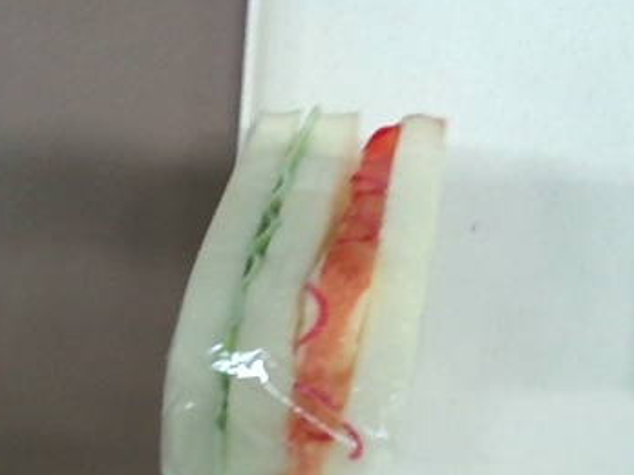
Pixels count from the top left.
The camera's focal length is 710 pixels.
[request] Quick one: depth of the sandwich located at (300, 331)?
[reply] The camera depth at the sandwich located at (300, 331) is 142 millimetres.
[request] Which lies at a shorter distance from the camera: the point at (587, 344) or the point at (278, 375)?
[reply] In the comparison between the point at (587, 344) and the point at (278, 375), the closer to the camera is the point at (278, 375).
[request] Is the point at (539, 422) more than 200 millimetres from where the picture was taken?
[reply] Yes
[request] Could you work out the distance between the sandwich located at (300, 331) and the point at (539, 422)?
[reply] The segment joining the sandwich located at (300, 331) and the point at (539, 422) has a length of 157 millimetres.
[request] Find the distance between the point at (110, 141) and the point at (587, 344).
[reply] The direct distance between the point at (110, 141) and the point at (587, 344) works out to 189 millimetres.
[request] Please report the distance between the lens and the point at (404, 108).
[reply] The point at (404, 108) is at a depth of 247 millimetres.
